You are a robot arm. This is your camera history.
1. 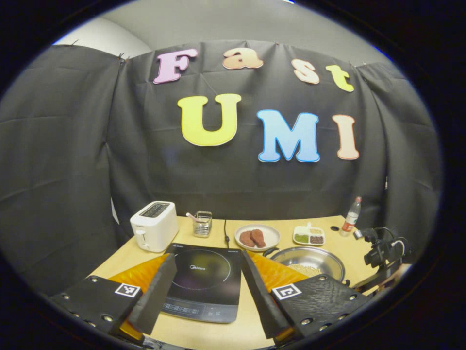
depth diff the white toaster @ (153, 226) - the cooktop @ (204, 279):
12.9cm
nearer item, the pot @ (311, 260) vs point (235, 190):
the pot @ (311, 260)
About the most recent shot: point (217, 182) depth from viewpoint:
86.5cm
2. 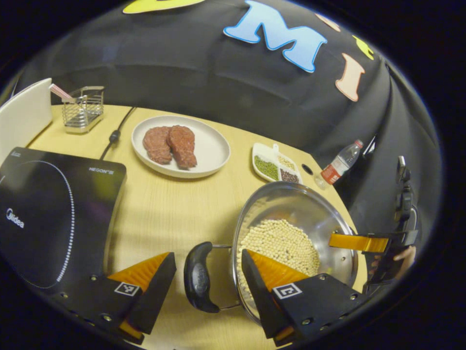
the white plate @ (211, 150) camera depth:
34.5cm
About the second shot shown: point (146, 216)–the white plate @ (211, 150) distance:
21.8cm
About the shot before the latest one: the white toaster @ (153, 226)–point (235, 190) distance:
50.4cm
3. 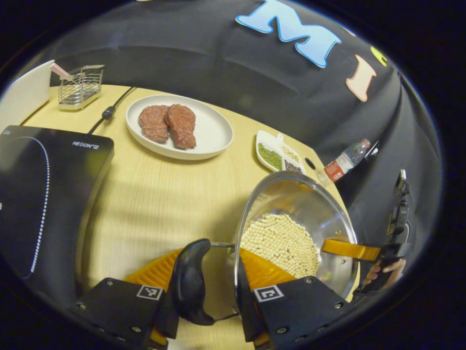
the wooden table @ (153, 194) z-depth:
17.1cm
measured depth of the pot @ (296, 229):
25.0cm
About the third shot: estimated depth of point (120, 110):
23.3cm
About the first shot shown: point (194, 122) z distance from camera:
78.3cm
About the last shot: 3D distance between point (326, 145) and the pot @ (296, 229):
65.1cm
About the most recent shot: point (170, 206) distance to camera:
17.3cm
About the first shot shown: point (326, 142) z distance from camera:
82.5cm
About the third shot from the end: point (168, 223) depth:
59.6cm
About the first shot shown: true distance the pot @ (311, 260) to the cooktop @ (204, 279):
39.1cm
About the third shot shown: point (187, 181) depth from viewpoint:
21.1cm
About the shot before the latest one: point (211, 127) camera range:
37.9cm
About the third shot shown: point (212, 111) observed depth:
33.6cm
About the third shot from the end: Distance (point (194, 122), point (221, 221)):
64.9cm
